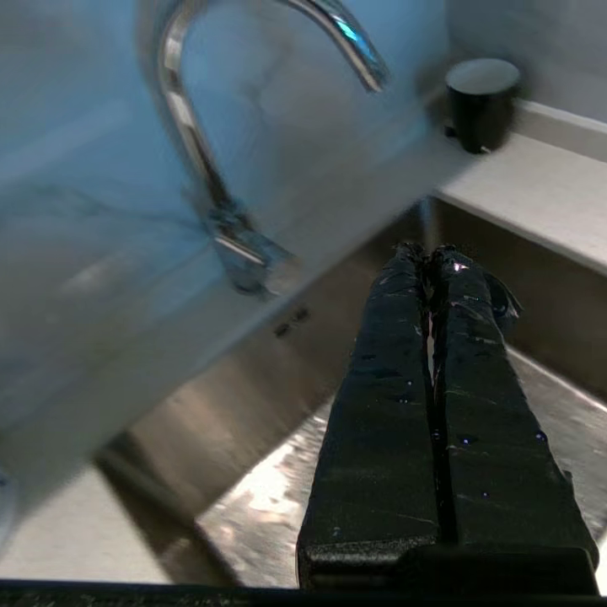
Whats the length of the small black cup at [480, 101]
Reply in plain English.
At its longest, the small black cup at [480, 101] measures roughly 11.8 cm.
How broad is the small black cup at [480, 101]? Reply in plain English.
In reality, the small black cup at [480, 101] is 8.4 cm wide.
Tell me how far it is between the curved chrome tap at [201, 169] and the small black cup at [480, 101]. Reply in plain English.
distance from the curved chrome tap at [201, 169] to the small black cup at [480, 101] is roughly 35.2 cm
